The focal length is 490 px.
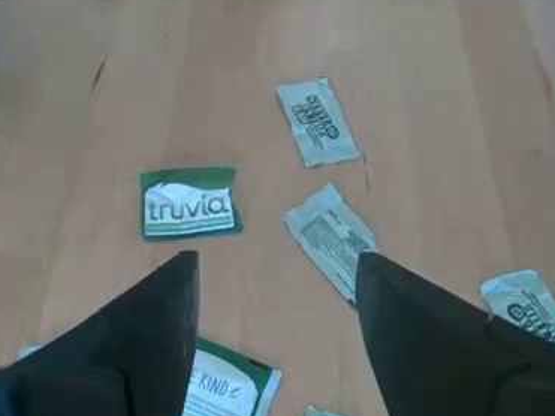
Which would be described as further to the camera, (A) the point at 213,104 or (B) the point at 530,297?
(A) the point at 213,104

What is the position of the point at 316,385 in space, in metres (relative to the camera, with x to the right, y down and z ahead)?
(0.017, 0.080, 0.223)

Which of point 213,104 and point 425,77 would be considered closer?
point 213,104

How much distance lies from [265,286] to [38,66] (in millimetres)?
198

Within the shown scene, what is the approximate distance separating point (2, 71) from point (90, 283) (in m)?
0.16

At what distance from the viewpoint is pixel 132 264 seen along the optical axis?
0.24 m

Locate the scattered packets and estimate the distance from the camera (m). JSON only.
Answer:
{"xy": [189, 204], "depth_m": 0.254}

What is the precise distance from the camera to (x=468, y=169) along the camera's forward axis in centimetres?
29.1

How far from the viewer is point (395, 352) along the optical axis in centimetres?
9.0

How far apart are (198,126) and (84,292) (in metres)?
0.11

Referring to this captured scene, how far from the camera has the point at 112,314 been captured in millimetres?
71

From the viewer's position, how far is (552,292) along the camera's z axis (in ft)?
0.85

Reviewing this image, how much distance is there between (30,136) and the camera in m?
0.27

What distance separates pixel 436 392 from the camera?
76 mm

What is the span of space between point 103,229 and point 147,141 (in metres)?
0.06

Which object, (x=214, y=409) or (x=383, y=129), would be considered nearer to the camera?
(x=214, y=409)

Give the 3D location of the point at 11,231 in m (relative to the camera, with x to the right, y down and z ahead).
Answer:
(-0.137, 0.012, 0.237)

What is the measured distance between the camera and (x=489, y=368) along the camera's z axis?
2.51 inches
